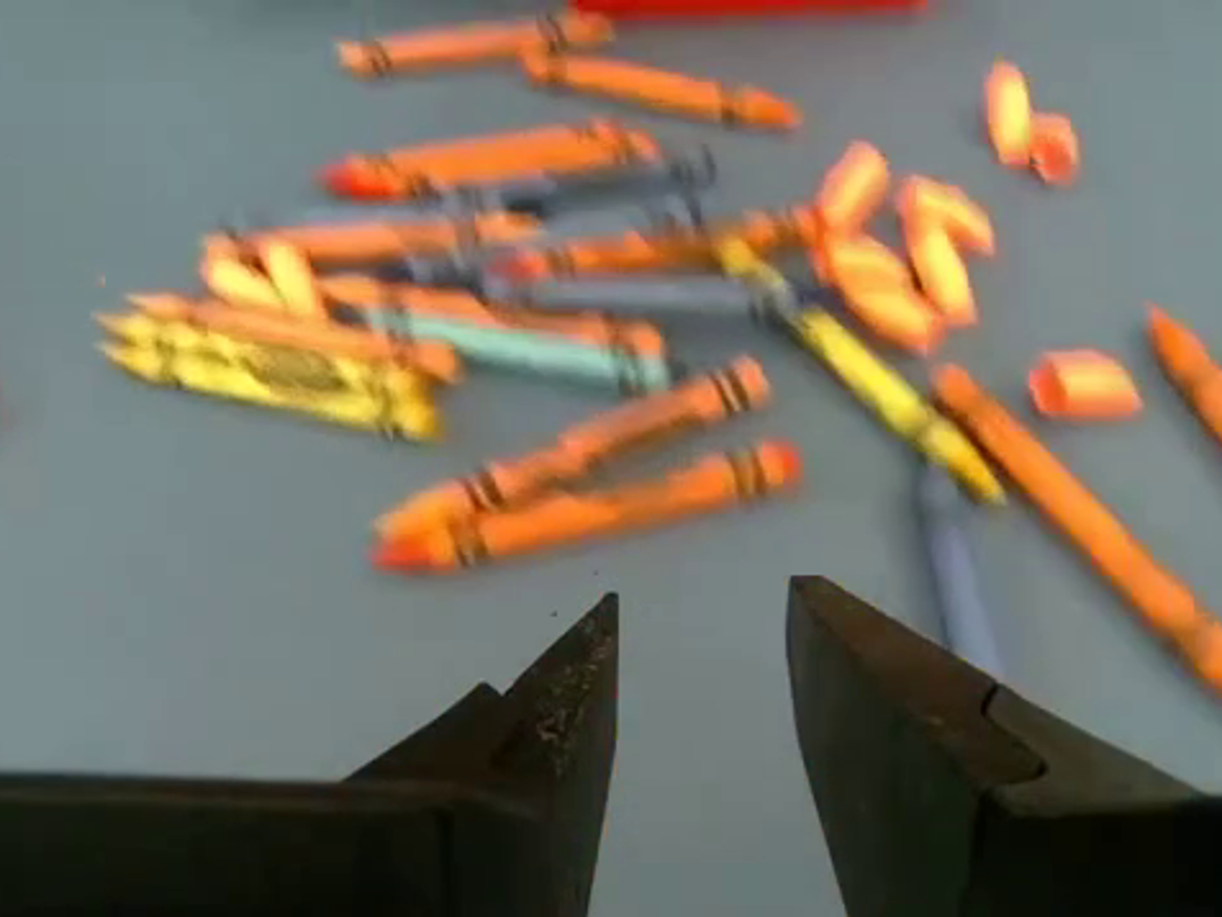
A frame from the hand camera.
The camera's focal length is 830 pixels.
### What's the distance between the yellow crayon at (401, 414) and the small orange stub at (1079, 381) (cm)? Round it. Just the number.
15

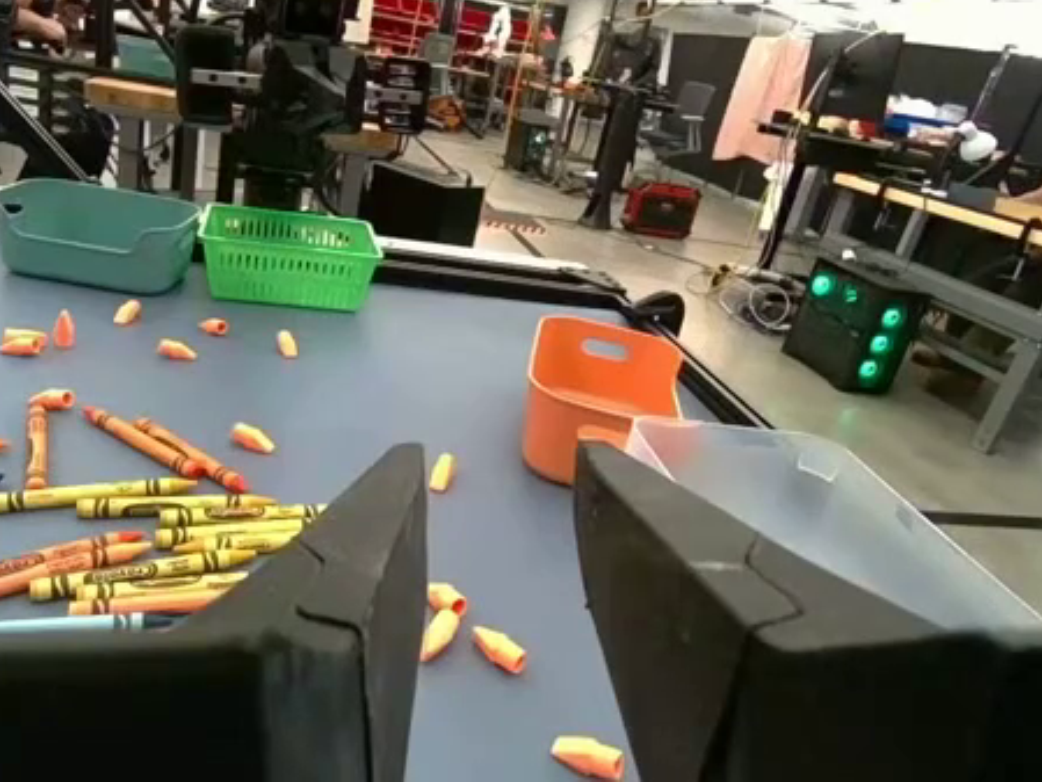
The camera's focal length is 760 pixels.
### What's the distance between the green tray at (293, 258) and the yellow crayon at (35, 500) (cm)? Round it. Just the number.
32

